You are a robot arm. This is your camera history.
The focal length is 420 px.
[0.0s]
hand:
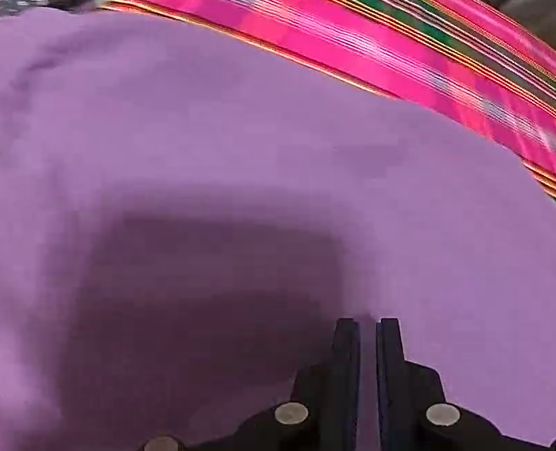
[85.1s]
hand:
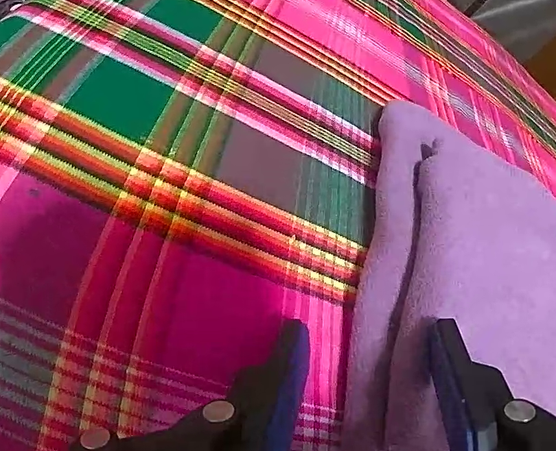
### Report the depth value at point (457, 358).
around 9.7cm

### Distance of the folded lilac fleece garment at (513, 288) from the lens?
around 15.5cm

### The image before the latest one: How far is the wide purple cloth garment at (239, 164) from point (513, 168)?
around 13.9cm

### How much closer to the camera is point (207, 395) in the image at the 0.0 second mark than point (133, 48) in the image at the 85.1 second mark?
5.9cm

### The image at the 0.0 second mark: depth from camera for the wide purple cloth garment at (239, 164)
around 14.8cm

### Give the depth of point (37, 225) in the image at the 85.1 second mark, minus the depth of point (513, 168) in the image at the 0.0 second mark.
-7.8cm

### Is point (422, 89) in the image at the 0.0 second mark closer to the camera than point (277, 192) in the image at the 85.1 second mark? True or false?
false

